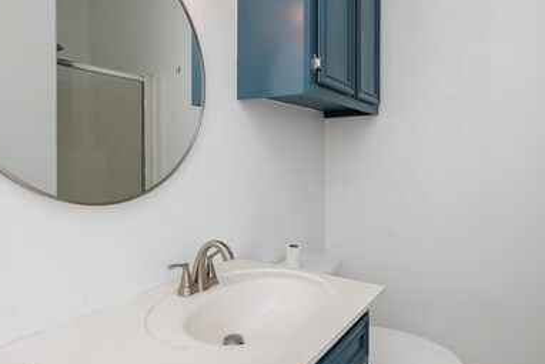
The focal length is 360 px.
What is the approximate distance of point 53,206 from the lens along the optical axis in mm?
887

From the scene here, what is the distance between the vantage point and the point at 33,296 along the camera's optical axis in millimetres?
851

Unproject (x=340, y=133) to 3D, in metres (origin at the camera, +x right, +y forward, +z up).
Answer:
(0.40, 2.11, 0.29)

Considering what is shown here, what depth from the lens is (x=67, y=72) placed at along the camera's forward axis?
0.89 m

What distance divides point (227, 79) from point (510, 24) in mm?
1332

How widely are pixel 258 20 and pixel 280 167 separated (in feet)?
2.21

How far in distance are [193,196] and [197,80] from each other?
1.33 ft

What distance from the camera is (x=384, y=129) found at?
198 centimetres

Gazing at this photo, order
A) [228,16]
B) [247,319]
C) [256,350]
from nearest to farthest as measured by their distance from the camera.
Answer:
1. [256,350]
2. [247,319]
3. [228,16]

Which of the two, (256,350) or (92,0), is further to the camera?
(92,0)

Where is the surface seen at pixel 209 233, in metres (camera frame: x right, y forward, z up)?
(-0.23, 1.35, -0.18)

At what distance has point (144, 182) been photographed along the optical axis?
1.09m

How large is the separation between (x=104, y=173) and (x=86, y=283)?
289 millimetres

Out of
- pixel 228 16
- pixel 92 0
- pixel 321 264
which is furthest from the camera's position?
pixel 321 264

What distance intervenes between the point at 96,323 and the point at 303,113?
1.34 meters

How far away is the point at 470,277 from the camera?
181cm

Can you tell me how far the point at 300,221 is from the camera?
193cm

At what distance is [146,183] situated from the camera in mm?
1099

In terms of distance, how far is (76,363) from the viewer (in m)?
0.74

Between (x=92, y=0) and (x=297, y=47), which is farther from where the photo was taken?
(x=297, y=47)

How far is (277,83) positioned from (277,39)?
162mm

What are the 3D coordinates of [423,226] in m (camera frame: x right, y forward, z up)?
(0.79, 1.91, -0.22)

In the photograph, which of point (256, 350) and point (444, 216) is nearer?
point (256, 350)
